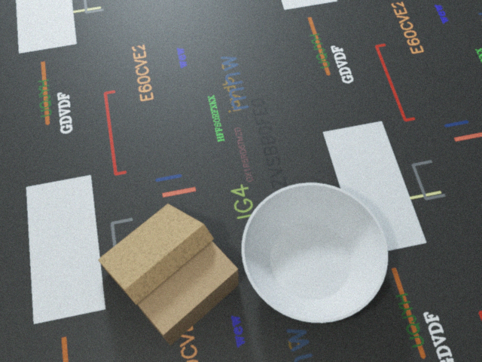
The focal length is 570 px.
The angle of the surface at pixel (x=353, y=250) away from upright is 46°.
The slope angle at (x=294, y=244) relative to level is 0°.
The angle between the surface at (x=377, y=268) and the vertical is 31°.
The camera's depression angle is 65°.
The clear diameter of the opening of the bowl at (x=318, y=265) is 6 inches.
